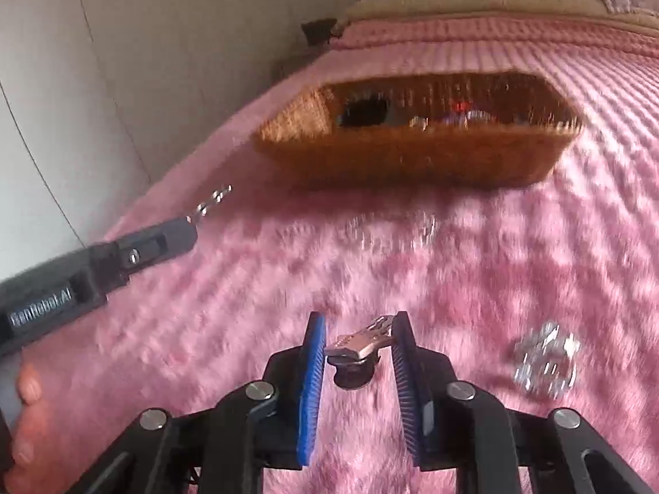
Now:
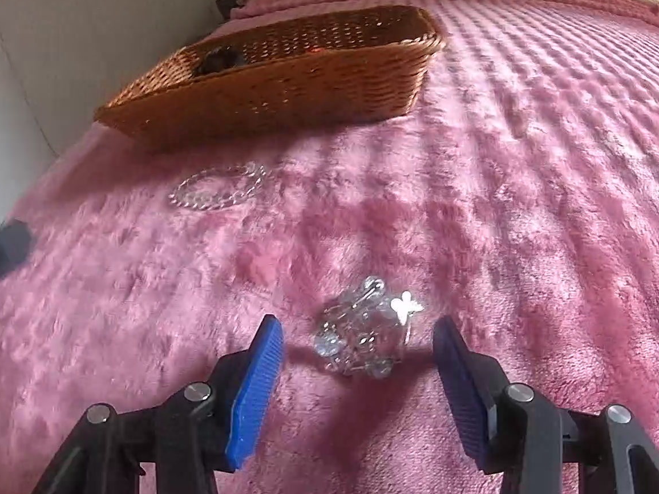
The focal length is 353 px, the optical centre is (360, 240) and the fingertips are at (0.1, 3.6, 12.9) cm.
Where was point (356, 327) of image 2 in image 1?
[538, 360]
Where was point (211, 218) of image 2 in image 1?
[396, 260]
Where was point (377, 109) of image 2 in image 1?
[524, 177]
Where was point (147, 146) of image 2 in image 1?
[296, 180]
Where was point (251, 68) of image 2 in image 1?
[416, 129]
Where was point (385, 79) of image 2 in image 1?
[537, 154]
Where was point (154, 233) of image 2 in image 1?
[334, 267]
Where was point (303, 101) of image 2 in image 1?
[465, 164]
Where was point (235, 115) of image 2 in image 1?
[401, 167]
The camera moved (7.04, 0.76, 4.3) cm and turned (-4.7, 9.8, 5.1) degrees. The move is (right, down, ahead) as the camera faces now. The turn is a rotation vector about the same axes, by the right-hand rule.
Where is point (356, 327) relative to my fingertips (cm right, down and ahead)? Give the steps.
Same point in image 1: (538, 360)
Lens distortion: too large to triangulate
Depth by eye ≈ 13.3 cm
Right of the camera = (x - centre x) · depth / focal length = (356 - 360) · 13.3 / 353 = -0.2 cm
Down from the camera = (y - centre y) · depth / focal length = (327 - 240) · 13.3 / 353 = 3.3 cm
From the fingertips = (right, down, depth) - fingertips = (-0.2, 3.3, 13.3) - (0.1, 3.6, 12.9) = (-0.3, -0.3, 0.4) cm
Between the fingers? yes
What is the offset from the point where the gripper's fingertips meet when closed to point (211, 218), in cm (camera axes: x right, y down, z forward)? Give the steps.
Same point in image 1: (396, 260)
Lens distortion: too large to triangulate
Depth by eye ≈ 19.3 cm
Right of the camera ≈ -8.7 cm
Down from the camera ≈ -1.3 cm
From the fingertips = (right, down, depth) - fingertips = (-8.7, -1.3, 19.3) - (0.1, 3.6, 12.9) = (-8.8, -4.9, 6.4) cm
Between the fingers? no
